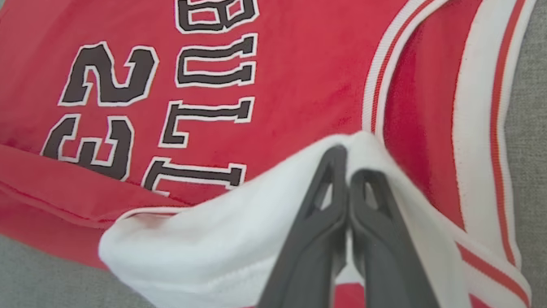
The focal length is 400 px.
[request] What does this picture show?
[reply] A red Bulls basketball jersey with white trim and the number 23 lies partly folded on a grey surface, with a dark gripper over its white fabric.
[request] dist the spot at x=154, y=14 to the point at x=209, y=248? Measure in cm.
[reply] around 16.8 cm
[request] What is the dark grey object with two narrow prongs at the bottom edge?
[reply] A gripper
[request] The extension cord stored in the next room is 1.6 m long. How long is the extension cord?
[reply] 1.6 m
[request] Ranking the point at x=209, y=248 and the spot at x=154, y=14 by distance from the camera, which comes out farther?
[reply] the spot at x=154, y=14
[request] What depth would a depth sensor at the camera report for the spot at x=320, y=218? Measure in cm.
[reply] around 7.9 cm
